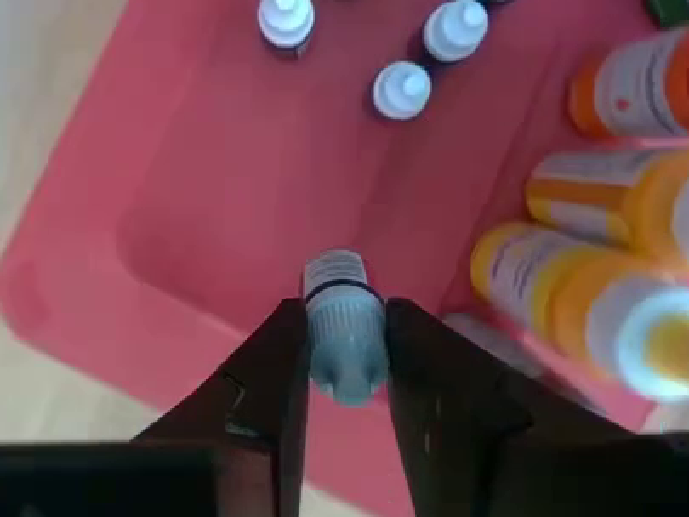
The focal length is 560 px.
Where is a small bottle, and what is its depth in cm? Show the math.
Location: (284, 9)
Edge pixels: (259, 9), (312, 27)
Size in the image = √((312 - 259)² + (27 - 9)²) = 56 px
Physical size ≈ 1.7 cm
Depth = focal length · physical size / size in the image = 560 · 1.7 / 56 = 17.0 cm
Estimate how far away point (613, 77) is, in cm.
18.1
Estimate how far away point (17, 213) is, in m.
0.215
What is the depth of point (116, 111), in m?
0.209
